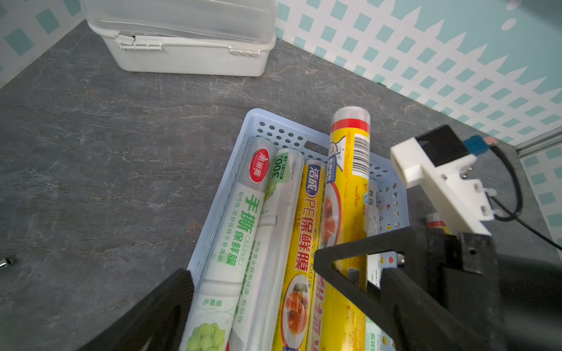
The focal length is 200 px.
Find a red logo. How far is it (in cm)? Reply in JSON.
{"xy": [260, 161], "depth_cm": 28.1}
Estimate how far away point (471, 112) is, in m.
0.580
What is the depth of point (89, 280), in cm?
21.8
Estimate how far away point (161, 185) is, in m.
0.277
